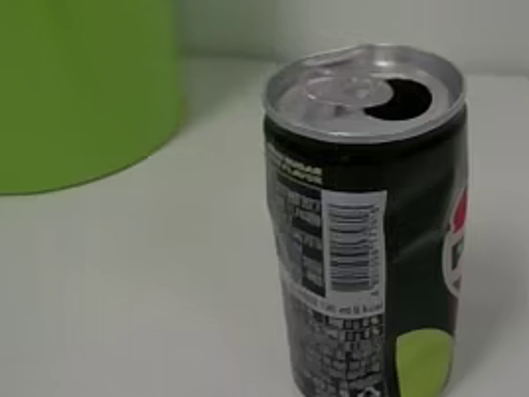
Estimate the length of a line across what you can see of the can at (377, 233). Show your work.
Actual size ≈ 5.1 cm
Endpoints: (276, 236), (463, 231)
Size in pixels = √((463 − 276)² + (236 − 231)²) = 187 px
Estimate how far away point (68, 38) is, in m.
0.345
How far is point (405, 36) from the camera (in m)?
0.440
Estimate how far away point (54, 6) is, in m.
0.335
